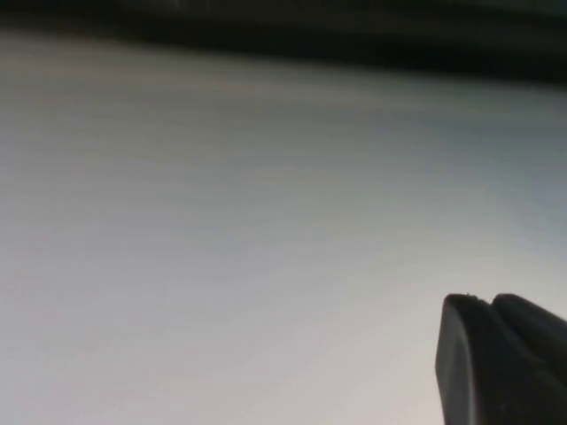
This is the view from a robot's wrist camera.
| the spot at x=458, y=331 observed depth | 10.3 centimetres |
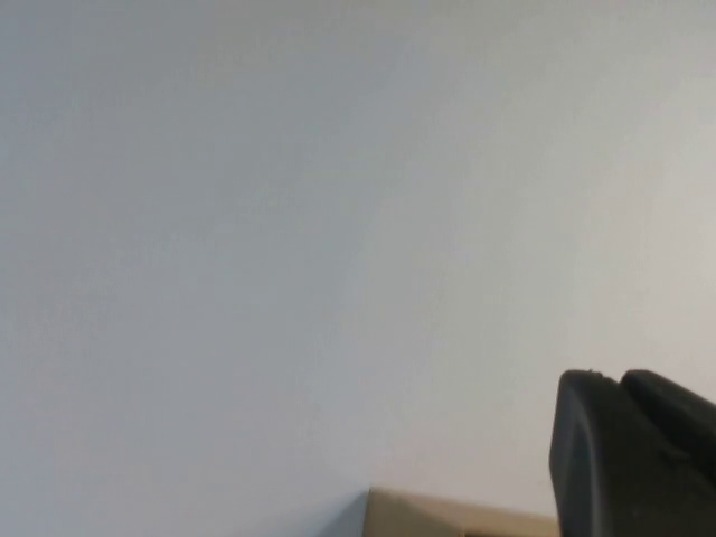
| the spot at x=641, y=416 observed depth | 9.9 centimetres |
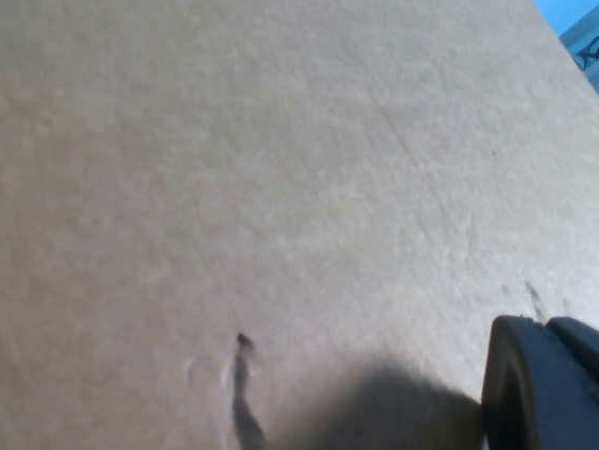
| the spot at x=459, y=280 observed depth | 14.6 centimetres |
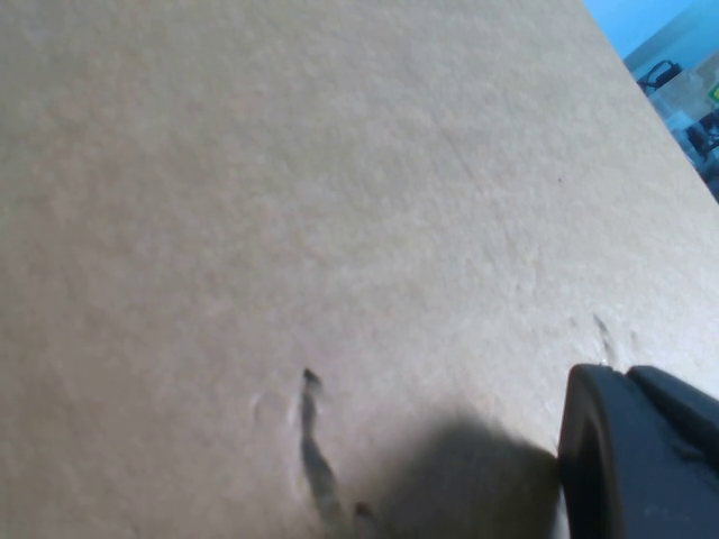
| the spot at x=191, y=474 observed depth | 8.9 centimetres |
